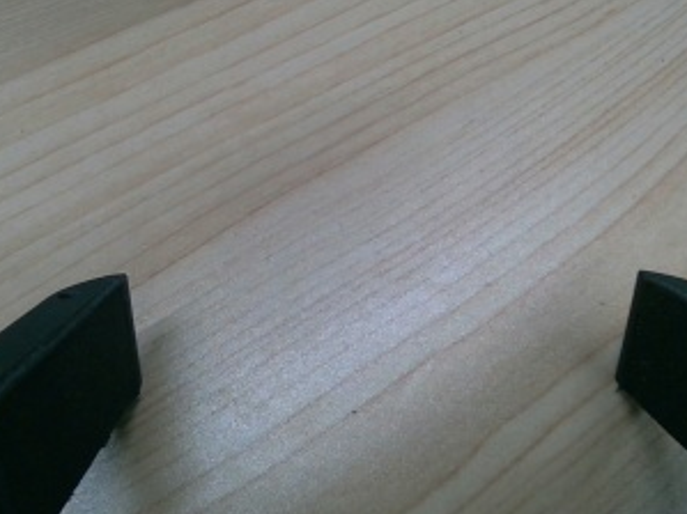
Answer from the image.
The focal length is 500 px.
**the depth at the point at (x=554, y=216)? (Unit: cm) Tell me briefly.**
Along the camera's viewing axis, the point at (x=554, y=216) is 13.3 centimeters out.

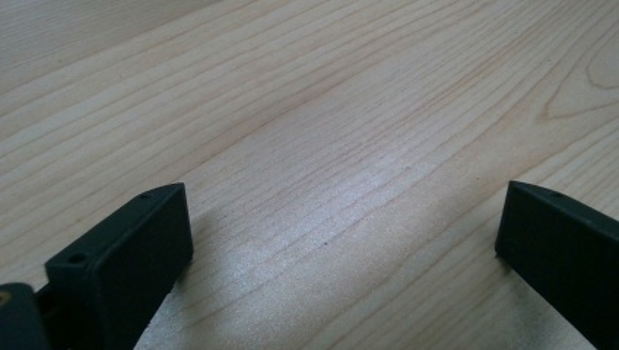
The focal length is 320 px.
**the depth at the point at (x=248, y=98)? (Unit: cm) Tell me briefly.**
Along the camera's viewing axis, the point at (x=248, y=98) is 14.2 centimeters out.

